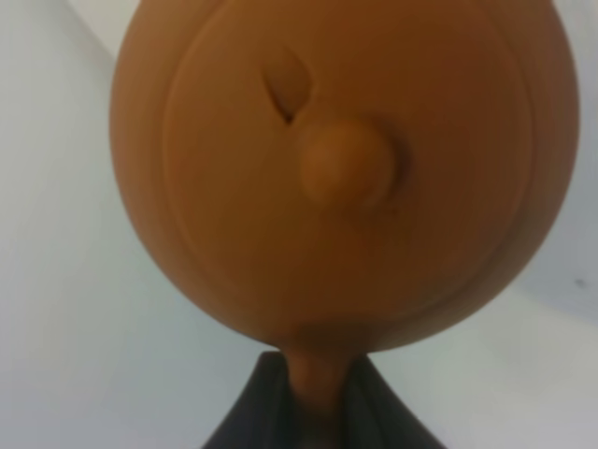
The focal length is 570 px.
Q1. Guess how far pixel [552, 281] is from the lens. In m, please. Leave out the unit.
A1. 0.216

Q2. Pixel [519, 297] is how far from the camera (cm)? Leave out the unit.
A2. 23.4

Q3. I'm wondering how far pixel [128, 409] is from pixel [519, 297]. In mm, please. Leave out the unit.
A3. 270

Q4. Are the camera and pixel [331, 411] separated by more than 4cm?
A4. Yes.

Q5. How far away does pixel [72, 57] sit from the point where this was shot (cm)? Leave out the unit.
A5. 32.1

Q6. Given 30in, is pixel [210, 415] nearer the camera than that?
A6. Yes.

